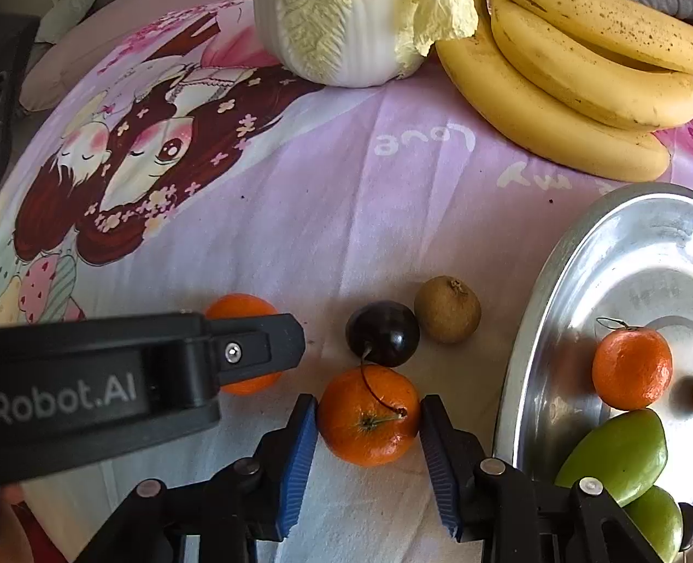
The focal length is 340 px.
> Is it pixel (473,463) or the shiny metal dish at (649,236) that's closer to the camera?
pixel (473,463)
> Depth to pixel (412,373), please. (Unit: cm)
12.8
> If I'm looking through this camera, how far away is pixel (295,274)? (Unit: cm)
15.0
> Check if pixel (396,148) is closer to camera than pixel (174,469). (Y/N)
N
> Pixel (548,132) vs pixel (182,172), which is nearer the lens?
pixel (548,132)
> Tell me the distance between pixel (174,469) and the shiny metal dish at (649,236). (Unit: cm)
26.2
